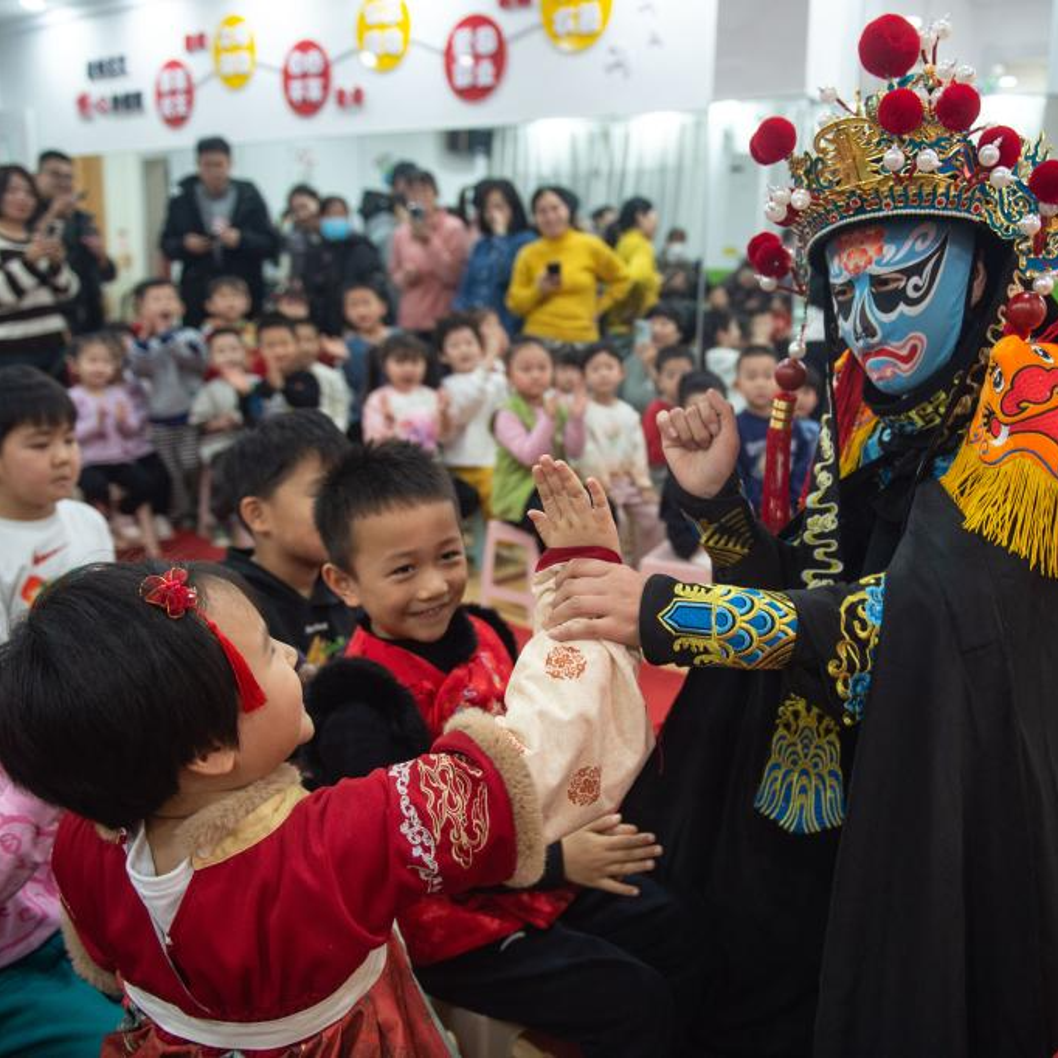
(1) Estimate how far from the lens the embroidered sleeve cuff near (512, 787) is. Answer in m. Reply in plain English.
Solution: The z-distance from the camera to the embroidered sleeve cuff near (512, 787) is 1.4 m.
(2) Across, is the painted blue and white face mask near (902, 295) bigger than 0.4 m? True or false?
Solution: false
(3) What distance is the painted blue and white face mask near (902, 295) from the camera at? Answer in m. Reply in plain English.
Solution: Looking through the camera, the painted blue and white face mask near (902, 295) is about 1.7 m away.
